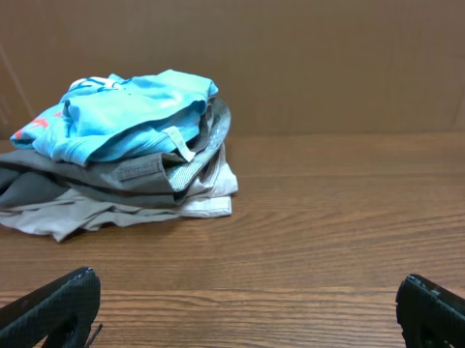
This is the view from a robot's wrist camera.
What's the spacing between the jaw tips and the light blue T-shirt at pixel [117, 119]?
roughly 298 millimeters

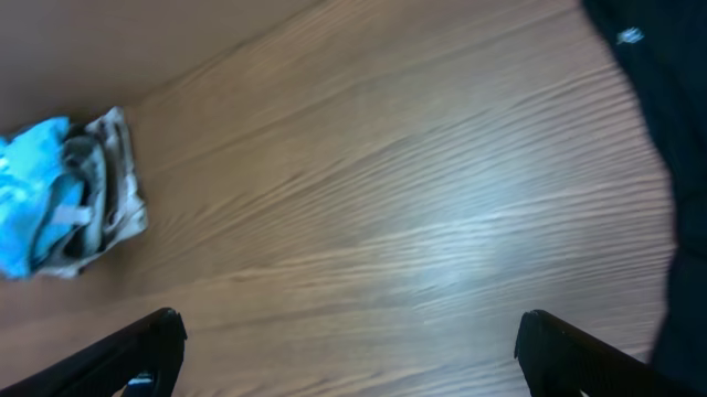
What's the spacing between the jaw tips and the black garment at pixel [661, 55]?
roughly 445 millimeters

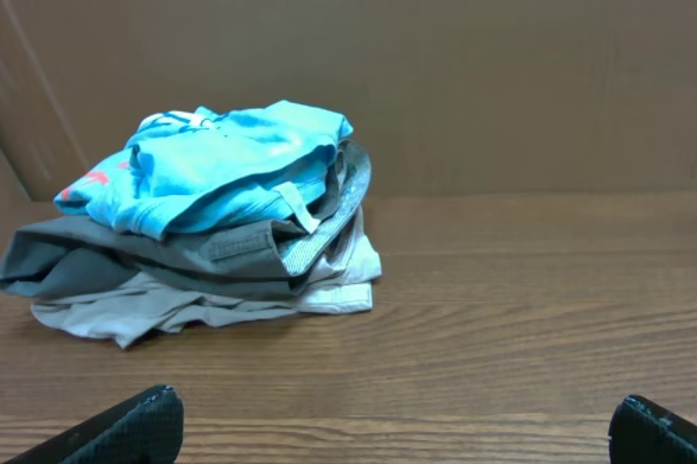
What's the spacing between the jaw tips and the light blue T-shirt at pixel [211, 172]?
roughly 298 millimeters

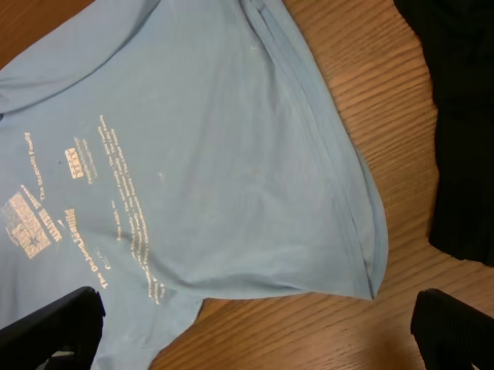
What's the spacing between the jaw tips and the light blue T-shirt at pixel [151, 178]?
roughly 351 millimeters

